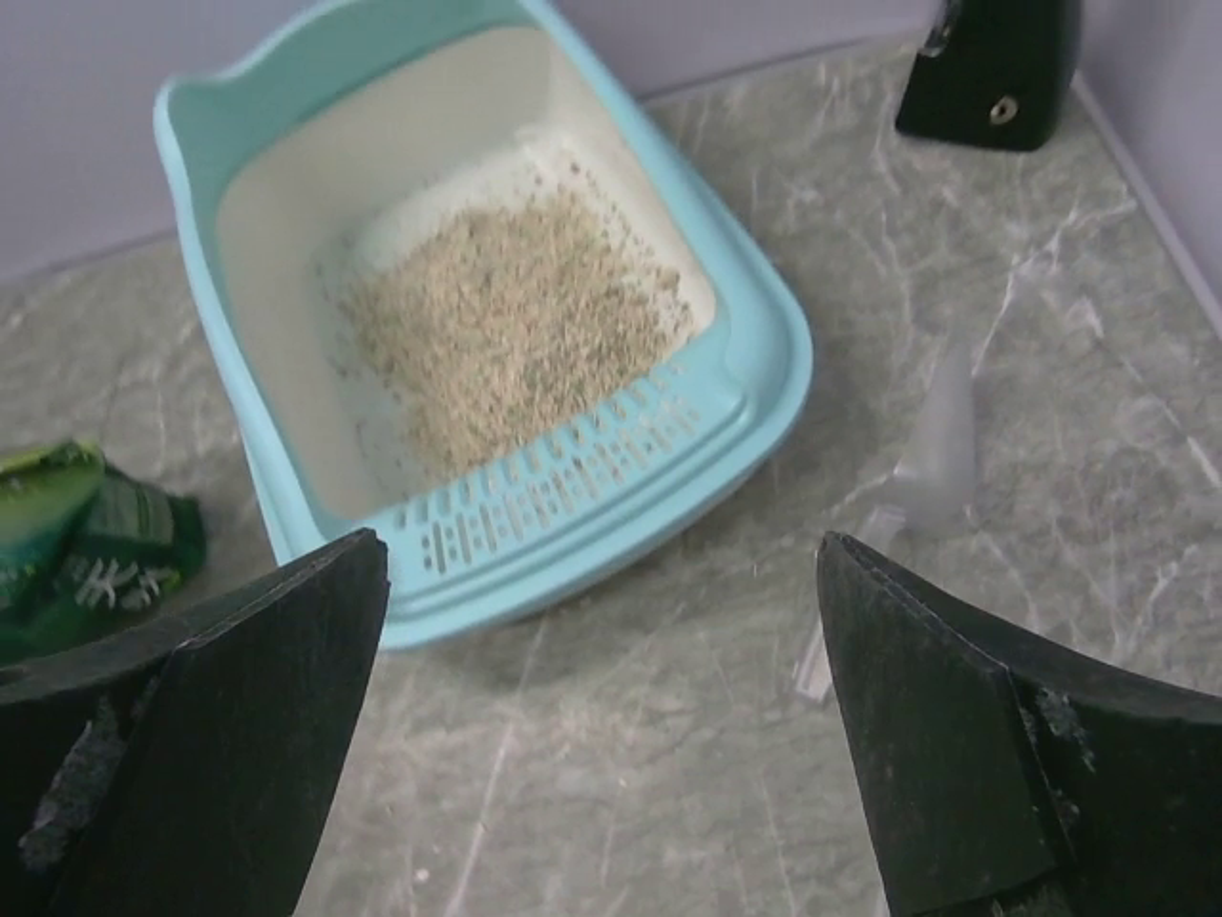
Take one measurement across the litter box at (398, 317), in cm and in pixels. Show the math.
True size ≈ 31.0 cm
Opposite edges: (220, 374), (728, 214)
Size in the image = sqrt((728 - 220)^2 + (374 - 214)^2) = 533 px
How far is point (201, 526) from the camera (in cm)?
56.4
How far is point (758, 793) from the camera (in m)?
0.40
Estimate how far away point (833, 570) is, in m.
0.14
